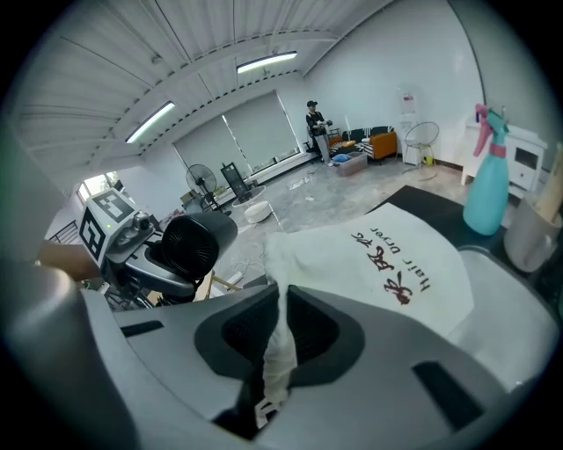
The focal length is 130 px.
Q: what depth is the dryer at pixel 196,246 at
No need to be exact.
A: 5 inches.
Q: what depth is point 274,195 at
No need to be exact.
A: 111 inches.
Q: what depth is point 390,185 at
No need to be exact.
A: 58 inches.
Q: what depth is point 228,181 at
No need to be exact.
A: 133 inches.
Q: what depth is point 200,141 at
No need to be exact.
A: 126 inches.
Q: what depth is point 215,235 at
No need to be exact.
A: 5 inches.
